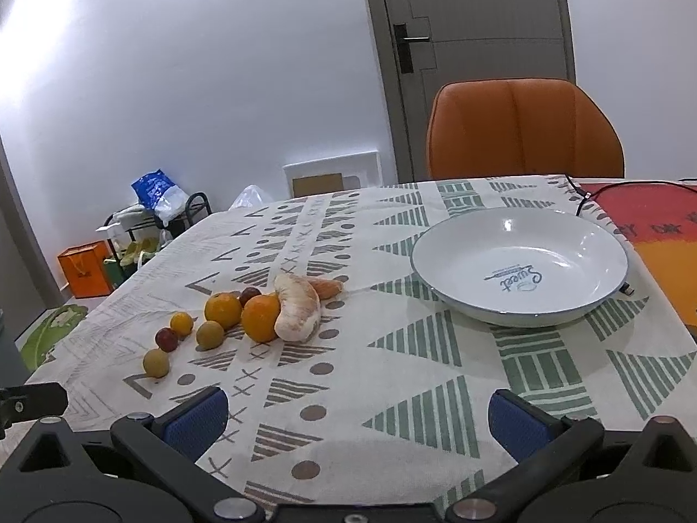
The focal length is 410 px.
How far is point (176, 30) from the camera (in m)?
1.572
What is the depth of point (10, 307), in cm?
201.8
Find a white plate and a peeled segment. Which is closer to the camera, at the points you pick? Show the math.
White plate: pixel (507, 266), depth ≈ 39.4 cm
Peeled segment: pixel (297, 320), depth ≈ 34.6 cm
Comparison: 34.6 < 39.4
Closer: peeled segment
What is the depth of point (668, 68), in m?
0.769
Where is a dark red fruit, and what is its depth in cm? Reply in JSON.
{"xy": [167, 338], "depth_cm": 37.5}
